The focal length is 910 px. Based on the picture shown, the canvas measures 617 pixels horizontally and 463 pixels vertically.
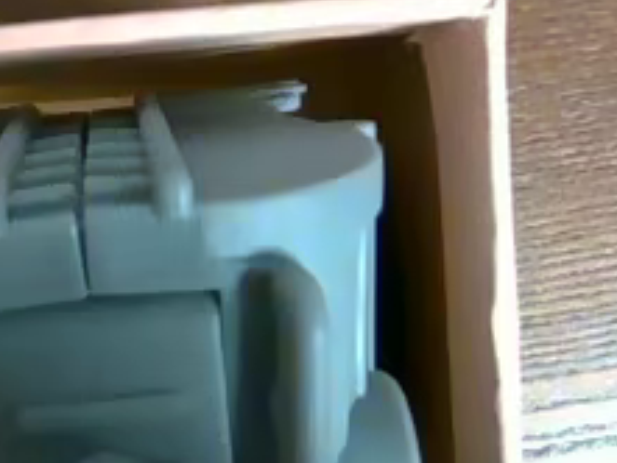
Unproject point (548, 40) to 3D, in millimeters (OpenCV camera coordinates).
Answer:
(46, -38, 199)

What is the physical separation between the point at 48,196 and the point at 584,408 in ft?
0.54

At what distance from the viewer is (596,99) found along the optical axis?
203mm

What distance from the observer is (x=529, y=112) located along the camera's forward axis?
7.83 inches

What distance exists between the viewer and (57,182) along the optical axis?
0.07 m

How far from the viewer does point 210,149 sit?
82mm

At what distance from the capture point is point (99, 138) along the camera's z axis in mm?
86

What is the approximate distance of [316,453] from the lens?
72mm

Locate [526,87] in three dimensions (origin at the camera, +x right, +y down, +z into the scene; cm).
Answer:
(4.2, -2.9, 19.8)

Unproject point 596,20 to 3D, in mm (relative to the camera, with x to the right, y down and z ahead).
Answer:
(56, -42, 201)

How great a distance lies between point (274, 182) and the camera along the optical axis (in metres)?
0.07

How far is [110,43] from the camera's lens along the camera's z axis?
0.09 m

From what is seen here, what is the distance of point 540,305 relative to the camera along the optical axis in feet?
0.67
